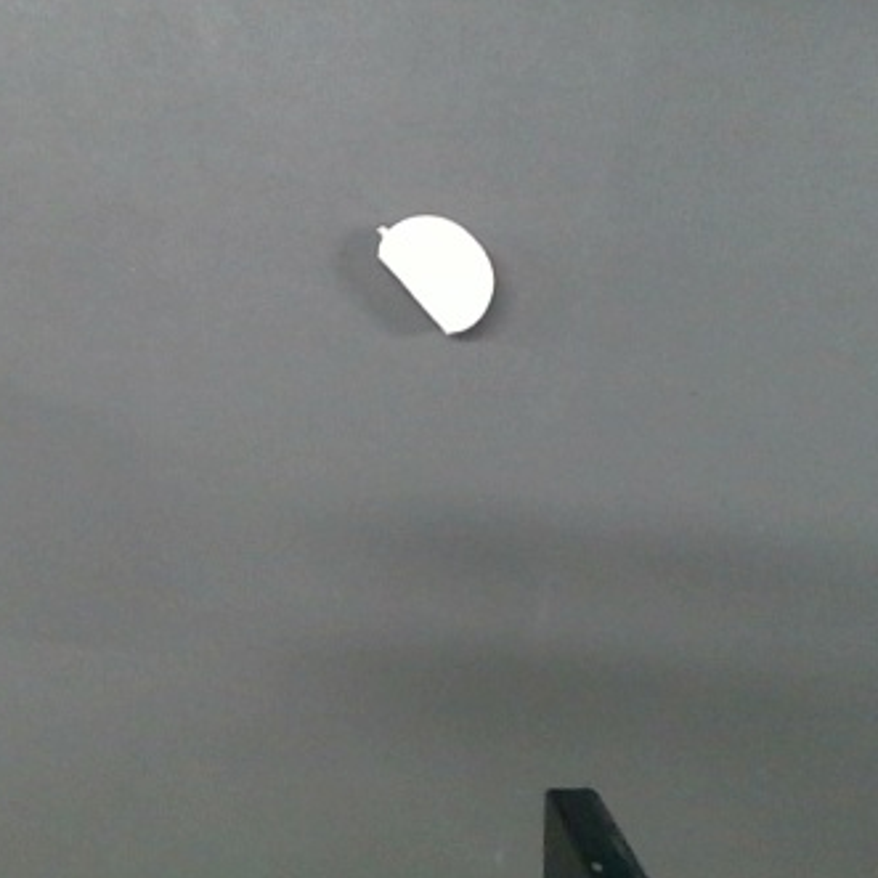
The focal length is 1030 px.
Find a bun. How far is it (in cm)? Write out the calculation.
Position in the image: (439, 277)
Opposite edges: (398, 224), (486, 312)
Apparent size = √((486 - 398)² + (312 - 224)²) = 124 px
Physical size ≈ 6.5 cm
Depth = focal length × physical size / apparent size = 1030 × 6.5 / 124 = 54.0 cm
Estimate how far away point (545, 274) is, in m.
0.54
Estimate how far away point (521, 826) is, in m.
0.62
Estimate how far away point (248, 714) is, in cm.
61.3
